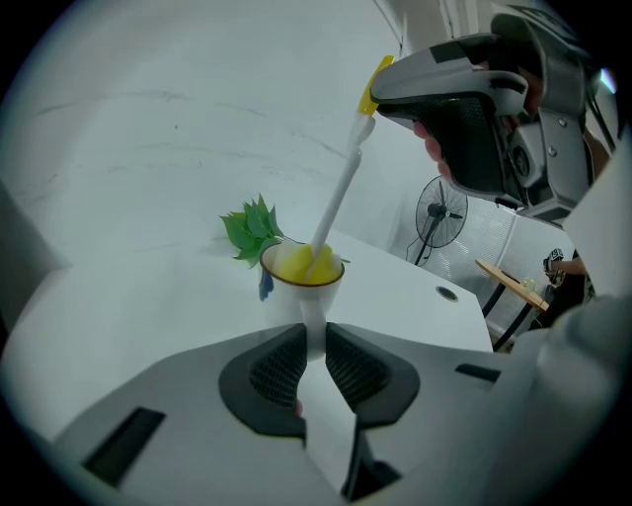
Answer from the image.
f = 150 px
Input: What is the true 3D distance from the point at 261,213 to the cup seen at 299,294?
Output: 26.4 cm
Input: camera to the point at 231,299 distance pls
Output: 20.3 cm
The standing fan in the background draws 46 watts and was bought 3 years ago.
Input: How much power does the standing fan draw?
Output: The standing fan draws 46 watts.
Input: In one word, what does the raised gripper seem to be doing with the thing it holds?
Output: Stirring
Input: does the point at 261,213 sit closer to the lens than the point at 412,230 does
Output: yes
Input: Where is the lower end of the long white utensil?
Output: in the cup
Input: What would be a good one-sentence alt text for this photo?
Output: Two grippers work over a white table, one holding a white utensil with a yellow end in a brown-rimmed cup, with green leaves nearby.
